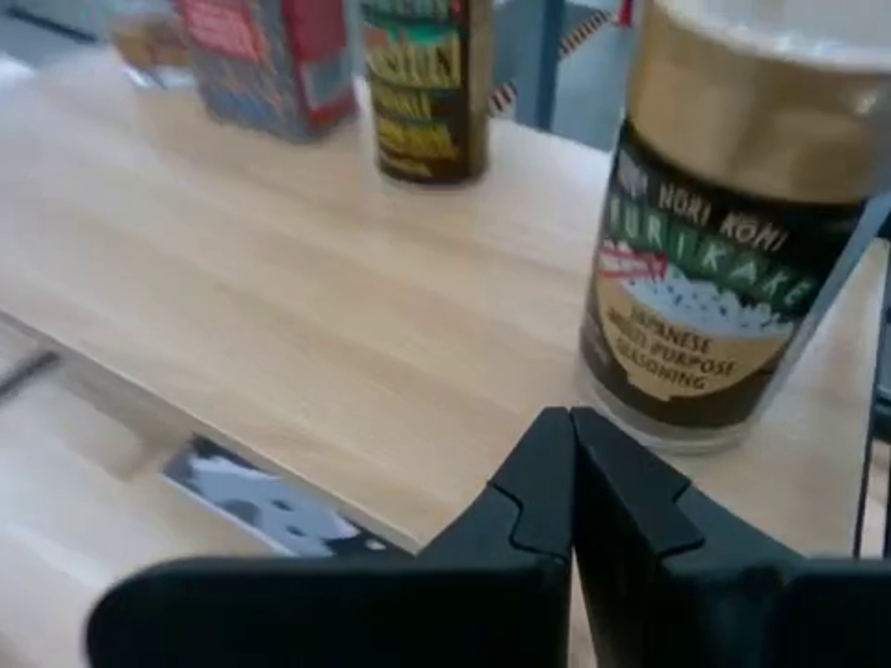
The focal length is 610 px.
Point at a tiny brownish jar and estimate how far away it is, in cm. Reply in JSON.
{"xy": [427, 36], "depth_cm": 20.4}
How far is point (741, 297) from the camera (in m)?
0.134
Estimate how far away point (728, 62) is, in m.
0.103
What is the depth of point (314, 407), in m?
0.180
